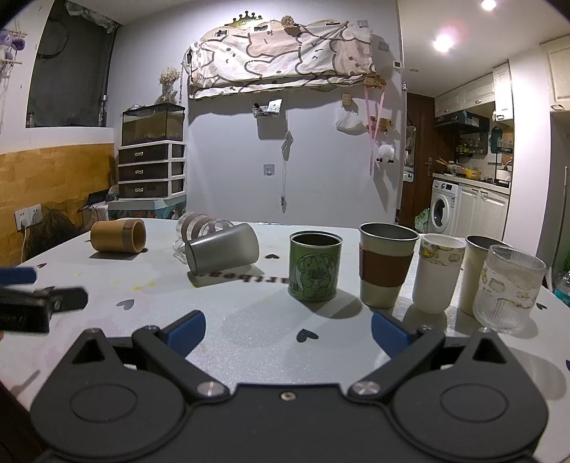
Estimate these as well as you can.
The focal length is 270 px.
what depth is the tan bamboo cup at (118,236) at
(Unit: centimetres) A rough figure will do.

Roughly 46 cm.

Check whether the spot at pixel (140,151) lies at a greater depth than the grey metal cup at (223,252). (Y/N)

Y.

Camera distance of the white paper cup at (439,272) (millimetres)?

Roughly 290 mm.

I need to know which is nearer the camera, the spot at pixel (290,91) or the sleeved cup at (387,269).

The sleeved cup at (387,269).

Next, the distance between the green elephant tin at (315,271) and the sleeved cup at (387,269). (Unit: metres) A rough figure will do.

Roughly 0.09 m.

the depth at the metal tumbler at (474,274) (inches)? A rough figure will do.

Roughly 11 in.

